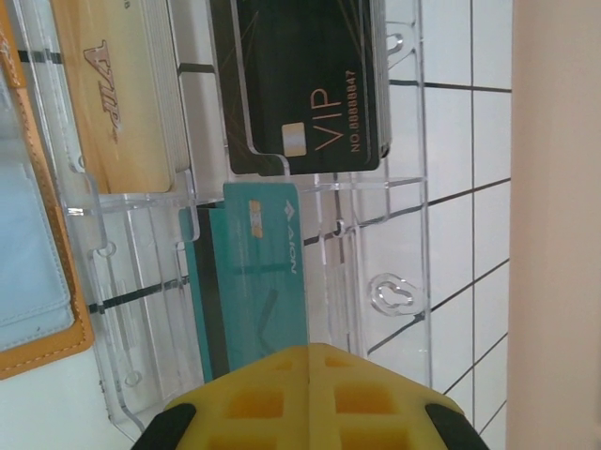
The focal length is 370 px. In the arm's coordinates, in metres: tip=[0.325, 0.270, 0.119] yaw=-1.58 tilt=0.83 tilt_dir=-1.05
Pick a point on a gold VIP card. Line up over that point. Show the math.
Gold VIP card: pixel (115, 42)
Going straight down, the gripper lands at: (152, 293)
Error right in the picture: about -0.022 m
Error up in the picture: about 0.093 m
Picture right, in the arm's axes = (cos(yaw), sin(yaw)) = (cos(-1.58), sin(-1.58)) = (-0.009, -1.000)
Picture up, in the arm's axes = (-sin(yaw), cos(yaw)) = (1.000, -0.009)
Move = error right * picture right + error up * picture up = -0.022 * (-0.009, -1.000) + 0.093 * (1.000, -0.009) = (0.093, 0.021) m
New position = tip + move = (0.325, 0.270) + (0.093, 0.021) = (0.418, 0.291) m
Length of the move = sqrt(0.093^2 + 0.021^2) = 0.095 m
Lined up already (within 0.02 m)? 0.095 >= 0.02, so no
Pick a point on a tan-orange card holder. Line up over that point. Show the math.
Tan-orange card holder: pixel (73, 339)
Going straight down, the gripper lands at: (152, 293)
Error right in the picture: about -0.034 m
Error up in the picture: about -0.010 m
Picture right, in the arm's axes = (cos(yaw), sin(yaw)) = (cos(-1.58), sin(-1.58)) = (-0.009, -1.000)
Picture up, in the arm's axes = (-sin(yaw), cos(yaw)) = (1.000, -0.009)
Move = error right * picture right + error up * picture up = -0.034 * (-0.009, -1.000) + (-0.010) * (1.000, -0.009) = (-0.010, 0.034) m
New position = tip + move = (0.325, 0.270) + (-0.010, 0.034) = (0.315, 0.304) m
Length of the move = sqrt((-0.010)^2 + 0.034^2) = 0.035 m
Lined up already (within 0.02 m)? 0.035 >= 0.02, so no
